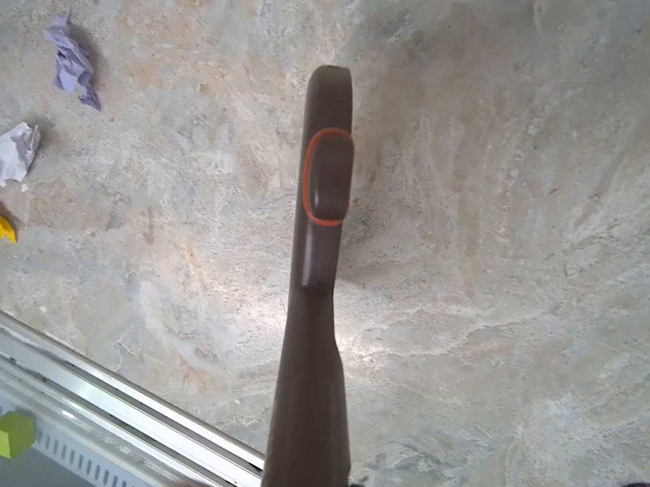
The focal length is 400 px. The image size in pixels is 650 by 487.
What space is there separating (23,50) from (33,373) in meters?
0.292

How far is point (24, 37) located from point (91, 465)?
385 mm

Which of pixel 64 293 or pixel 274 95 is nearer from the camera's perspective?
pixel 274 95

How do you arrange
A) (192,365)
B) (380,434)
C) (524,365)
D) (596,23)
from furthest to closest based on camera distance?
(192,365) > (380,434) > (524,365) > (596,23)

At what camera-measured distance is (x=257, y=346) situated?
1.085 ft

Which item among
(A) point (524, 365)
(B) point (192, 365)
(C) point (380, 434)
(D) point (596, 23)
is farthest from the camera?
(B) point (192, 365)

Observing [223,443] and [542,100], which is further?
[223,443]

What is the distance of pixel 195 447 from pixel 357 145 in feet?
0.947

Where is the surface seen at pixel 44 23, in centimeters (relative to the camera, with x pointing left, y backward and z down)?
(23.3, -33.1, -17.0)

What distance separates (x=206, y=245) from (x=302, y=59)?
0.494ft

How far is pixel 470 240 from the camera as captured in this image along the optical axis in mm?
286

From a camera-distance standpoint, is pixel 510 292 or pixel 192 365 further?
pixel 192 365

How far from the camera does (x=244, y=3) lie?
0.295m

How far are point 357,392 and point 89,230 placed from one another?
0.891 ft

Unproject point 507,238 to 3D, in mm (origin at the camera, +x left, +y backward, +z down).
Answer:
(-120, -281, -1)

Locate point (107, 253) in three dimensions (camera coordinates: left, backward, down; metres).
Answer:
(0.198, -0.350, 0.010)

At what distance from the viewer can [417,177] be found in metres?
0.288

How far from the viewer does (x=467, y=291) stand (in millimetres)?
291

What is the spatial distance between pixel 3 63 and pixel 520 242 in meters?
0.441

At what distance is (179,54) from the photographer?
0.310 m

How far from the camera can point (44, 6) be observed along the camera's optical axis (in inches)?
12.92

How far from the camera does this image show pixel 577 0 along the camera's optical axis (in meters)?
0.258

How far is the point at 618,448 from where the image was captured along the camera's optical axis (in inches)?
11.17
